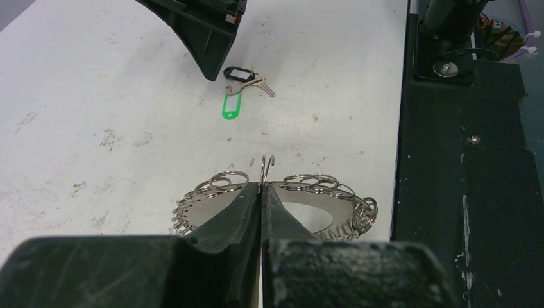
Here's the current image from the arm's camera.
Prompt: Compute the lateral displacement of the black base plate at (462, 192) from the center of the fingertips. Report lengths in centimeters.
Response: 20.0 cm right.

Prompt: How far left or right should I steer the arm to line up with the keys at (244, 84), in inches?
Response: Estimate: 1.3 in left.

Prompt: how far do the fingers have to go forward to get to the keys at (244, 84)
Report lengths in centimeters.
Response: Looks like 23.9 cm.

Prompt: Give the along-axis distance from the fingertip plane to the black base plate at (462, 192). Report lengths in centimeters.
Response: About 7.0 cm, forward only.

